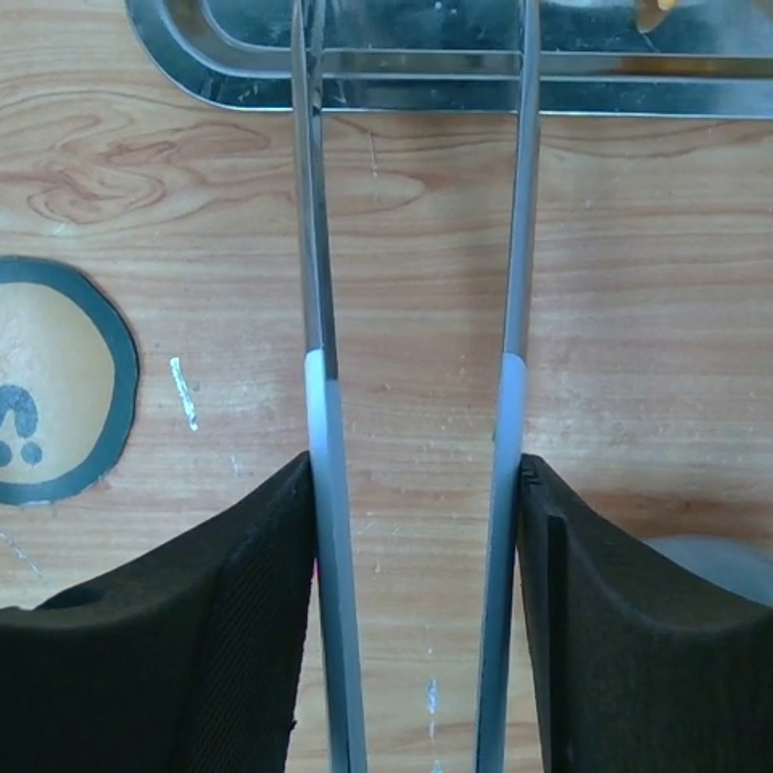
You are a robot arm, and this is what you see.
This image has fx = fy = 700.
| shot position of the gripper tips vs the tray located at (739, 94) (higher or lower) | lower |
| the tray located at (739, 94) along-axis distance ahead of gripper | 12.0 cm |
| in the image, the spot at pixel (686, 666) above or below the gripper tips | below |
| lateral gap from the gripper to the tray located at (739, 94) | right: 9.3 cm |
